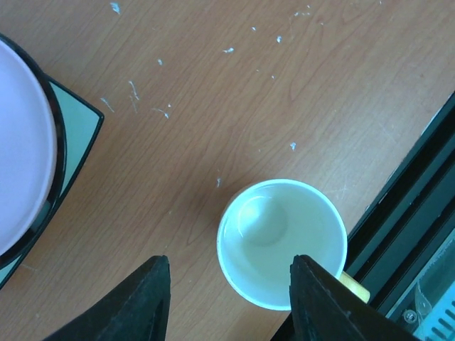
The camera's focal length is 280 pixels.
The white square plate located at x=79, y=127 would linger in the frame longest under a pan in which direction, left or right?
Left
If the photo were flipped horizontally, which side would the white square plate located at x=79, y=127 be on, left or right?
Right
